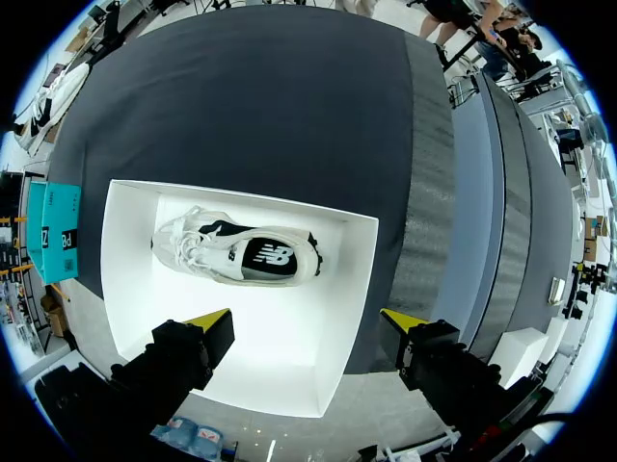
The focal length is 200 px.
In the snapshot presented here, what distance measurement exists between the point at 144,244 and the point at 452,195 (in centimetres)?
64.9

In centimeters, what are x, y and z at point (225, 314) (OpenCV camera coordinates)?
(-4.4, 4.2, 9.7)

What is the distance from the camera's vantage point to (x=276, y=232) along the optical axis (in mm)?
265

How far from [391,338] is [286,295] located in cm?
28.0

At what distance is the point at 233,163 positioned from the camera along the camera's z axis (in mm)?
334

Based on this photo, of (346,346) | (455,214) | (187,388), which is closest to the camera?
(187,388)

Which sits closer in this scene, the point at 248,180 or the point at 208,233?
the point at 208,233

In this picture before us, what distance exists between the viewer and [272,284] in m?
0.253

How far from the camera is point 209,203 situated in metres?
0.332

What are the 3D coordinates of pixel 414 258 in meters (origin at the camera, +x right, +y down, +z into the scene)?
(0.212, 0.045, 0.363)

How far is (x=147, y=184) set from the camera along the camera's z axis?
0.643ft

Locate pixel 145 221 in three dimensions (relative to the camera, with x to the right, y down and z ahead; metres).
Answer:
(-0.306, -0.026, 0.296)

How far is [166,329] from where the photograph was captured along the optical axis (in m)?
0.066

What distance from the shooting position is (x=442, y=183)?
1.174 ft

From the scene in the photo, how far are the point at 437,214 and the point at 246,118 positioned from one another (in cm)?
42.7

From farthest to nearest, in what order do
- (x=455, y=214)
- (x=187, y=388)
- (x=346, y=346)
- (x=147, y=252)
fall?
(x=455, y=214) > (x=147, y=252) > (x=346, y=346) > (x=187, y=388)

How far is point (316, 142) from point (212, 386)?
463 millimetres

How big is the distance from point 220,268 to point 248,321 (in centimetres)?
15.8

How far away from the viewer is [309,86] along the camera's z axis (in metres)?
0.332

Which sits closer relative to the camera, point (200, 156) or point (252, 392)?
point (252, 392)

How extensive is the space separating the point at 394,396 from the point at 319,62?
85.7 cm

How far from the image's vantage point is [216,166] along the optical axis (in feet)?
1.091
